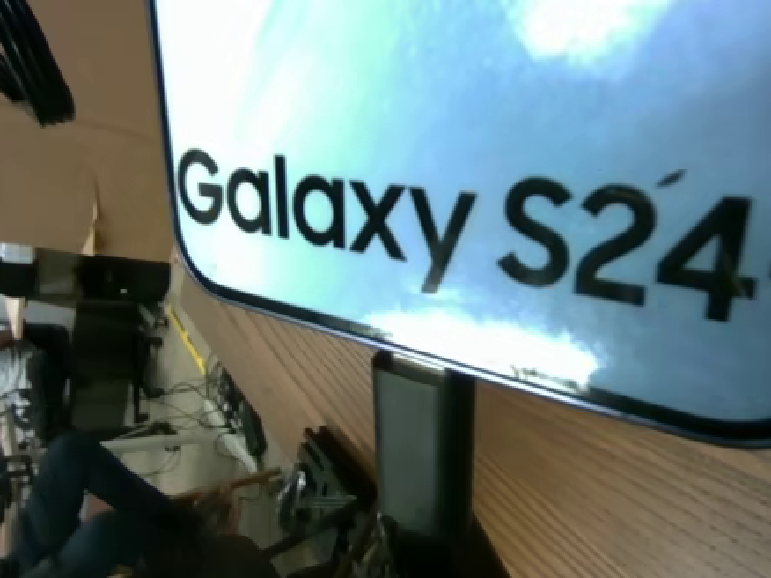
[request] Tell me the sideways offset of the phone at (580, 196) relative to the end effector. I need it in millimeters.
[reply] right by 12 millimeters
